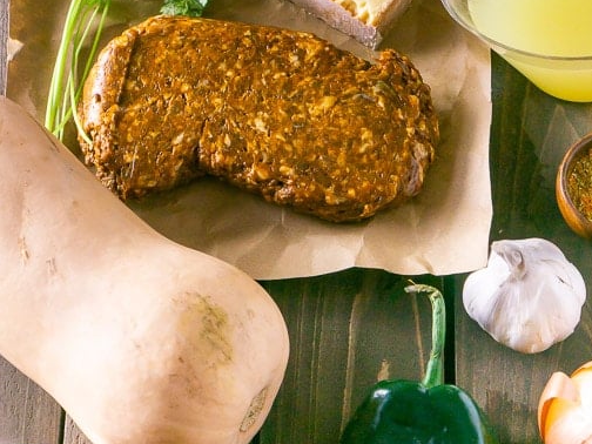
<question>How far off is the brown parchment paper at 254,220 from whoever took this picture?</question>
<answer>76.2 centimeters from the camera.</answer>
